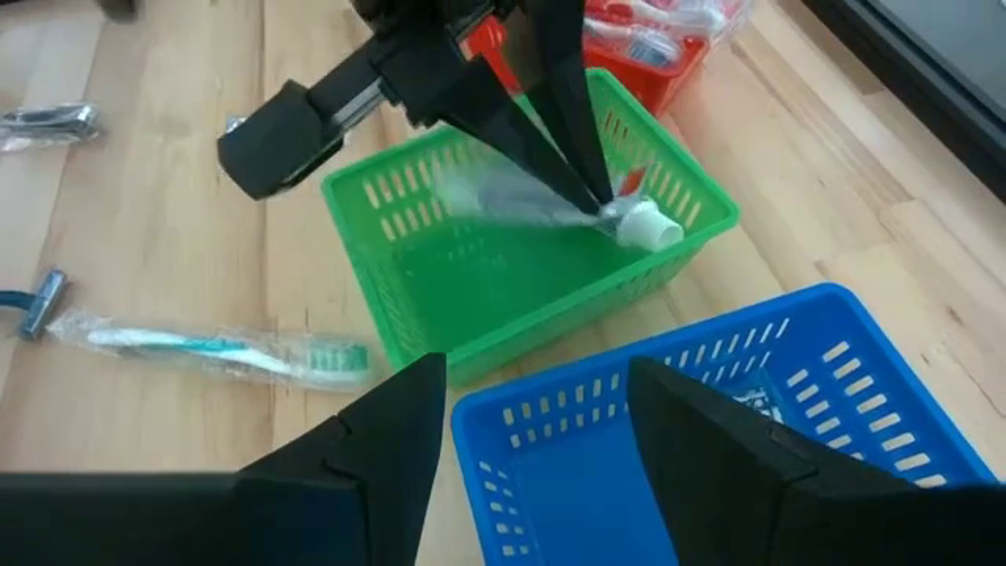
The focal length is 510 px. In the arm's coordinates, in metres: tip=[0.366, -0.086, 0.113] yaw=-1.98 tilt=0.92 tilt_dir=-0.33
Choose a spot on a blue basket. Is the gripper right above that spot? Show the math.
Blue basket: at (605, 456)
Spot straight below the gripper: (553, 482)
Error right in the picture: about 0.023 m
Error up in the picture: about 0.011 m
Picture right, in the arm's axes = (cos(yaw), sin(yaw)) = (cos(-1.98), sin(-1.98)) = (-0.398, -0.917)
Picture up, in the arm's axes = (-sin(yaw), cos(yaw)) = (0.917, -0.398)
Move = error right * picture right + error up * picture up = 0.023 * (-0.398, -0.917) + 0.011 * (0.917, -0.398) = (0.001, -0.025) m
Target = tip + move = (0.366, -0.086) + (0.001, -0.025) = (0.367, -0.111) m
Distance to move = sqrt(0.001^2 + (-0.025)^2) = 0.025 m
Lined up (within 0.02 m)? 0.025 >= 0.02, so no
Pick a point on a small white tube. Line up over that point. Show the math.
Small white tube: at (541, 208)
Spot straight below the gripper: (553, 482)
Error right in the picture: about 0.000 m
Error up in the picture: about 0.099 m
Picture right, in the arm's axes = (cos(yaw), sin(yaw)) = (cos(-1.98), sin(-1.98)) = (-0.398, -0.917)
Picture up, in the arm's axes = (-sin(yaw), cos(yaw)) = (0.917, -0.398)
Move = error right * picture right + error up * picture up = 0.000 * (-0.398, -0.917) + 0.099 * (0.917, -0.398) = (0.091, -0.039) m
Target = tip + move = (0.366, -0.086) + (0.091, -0.039) = (0.457, -0.125) m
Distance to move = sqrt(0.091^2 + (-0.039)^2) = 0.099 m
Lined up before the move (within 0.02 m)? 0.099 >= 0.02, so no
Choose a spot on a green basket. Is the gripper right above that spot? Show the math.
Green basket: at (470, 269)
Spot straight below the gripper: (553, 482)
Error right in the picture: about -0.039 m
Error up in the picture: about 0.106 m
Picture right, in the arm's axes = (cos(yaw), sin(yaw)) = (cos(-1.98), sin(-1.98)) = (-0.398, -0.917)
Picture up, in the arm's axes = (-sin(yaw), cos(yaw)) = (0.917, -0.398)
Move = error right * picture right + error up * picture up = -0.039 * (-0.398, -0.917) + 0.106 * (0.917, -0.398) = (0.113, -0.006) m
Target = tip + move = (0.366, -0.086) + (0.113, -0.006) = (0.479, -0.092) m
Distance to move = sqrt(0.113^2 + (-0.006)^2) = 0.113 m
Lined up (within 0.02 m)? 0.113 >= 0.02, so no
